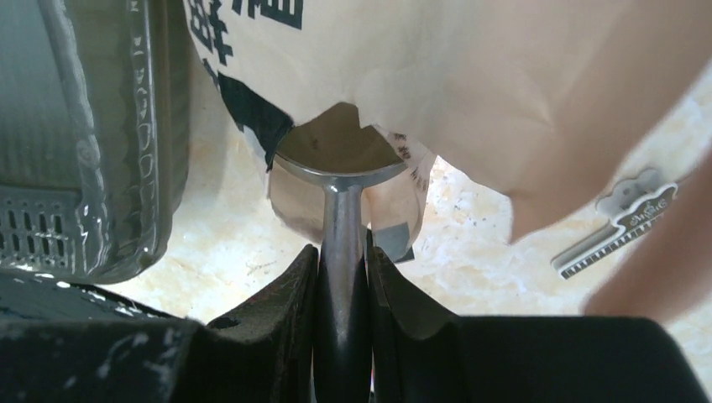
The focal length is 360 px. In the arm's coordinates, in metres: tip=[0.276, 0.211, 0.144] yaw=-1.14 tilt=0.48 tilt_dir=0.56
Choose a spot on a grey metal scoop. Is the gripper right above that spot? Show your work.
Grey metal scoop: pixel (334, 154)
Where the gripper would land: (346, 253)
Error right in the picture ≈ -0.004 m
Error up in the picture ≈ 0.041 m
Picture right, in the arm's axes = (cos(yaw), sin(yaw)) = (cos(-1.14), sin(-1.14)) = (0.418, -0.909)
Picture up, in the arm's axes = (-sin(yaw), cos(yaw)) = (0.909, 0.418)
Move = error right × picture right + error up × picture up = -0.004 × (0.418, -0.909) + 0.041 × (0.909, 0.418) = (0.036, 0.021) m
Target = tip + move = (0.276, 0.211) + (0.036, 0.021) = (0.312, 0.232) m
Length of the move = √(0.036² + 0.021²) = 0.042 m
Lined up (within 0.02 m)? 0.042 ≥ 0.02, so no
